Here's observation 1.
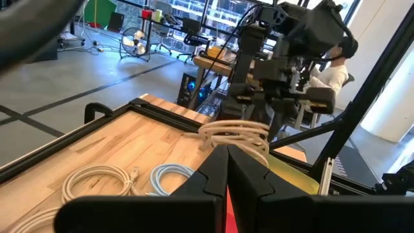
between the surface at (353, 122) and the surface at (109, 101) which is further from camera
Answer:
surface at (109, 101)
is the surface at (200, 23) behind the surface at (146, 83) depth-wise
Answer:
Yes.
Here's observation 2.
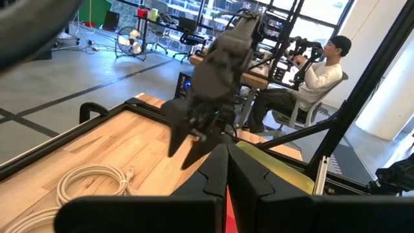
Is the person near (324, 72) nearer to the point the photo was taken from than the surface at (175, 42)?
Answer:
Yes.
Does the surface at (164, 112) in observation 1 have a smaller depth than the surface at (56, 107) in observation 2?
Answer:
Yes.
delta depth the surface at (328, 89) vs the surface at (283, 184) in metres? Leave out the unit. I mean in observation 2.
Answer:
2.099
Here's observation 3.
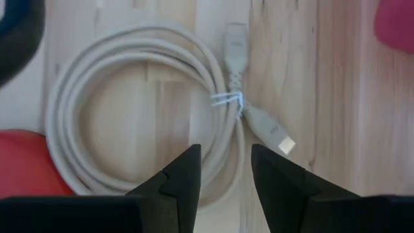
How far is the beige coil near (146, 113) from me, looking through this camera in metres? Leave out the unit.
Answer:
0.178
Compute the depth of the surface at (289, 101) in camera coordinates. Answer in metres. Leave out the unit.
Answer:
0.171
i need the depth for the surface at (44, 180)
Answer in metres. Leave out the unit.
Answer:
0.157
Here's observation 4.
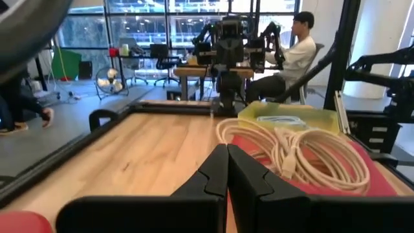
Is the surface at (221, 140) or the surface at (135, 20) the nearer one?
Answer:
surface at (221, 140)
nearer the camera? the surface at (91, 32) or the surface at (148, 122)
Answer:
surface at (148, 122)
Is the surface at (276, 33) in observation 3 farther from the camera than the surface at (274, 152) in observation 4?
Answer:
No.
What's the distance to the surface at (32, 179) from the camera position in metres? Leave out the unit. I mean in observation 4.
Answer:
0.418
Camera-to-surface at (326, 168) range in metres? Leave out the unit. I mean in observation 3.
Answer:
0.167
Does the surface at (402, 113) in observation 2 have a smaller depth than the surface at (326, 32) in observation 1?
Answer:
No.
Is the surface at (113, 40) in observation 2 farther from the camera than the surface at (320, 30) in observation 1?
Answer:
Yes.
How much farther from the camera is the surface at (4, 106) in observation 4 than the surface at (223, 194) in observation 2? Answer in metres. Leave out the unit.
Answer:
2.805
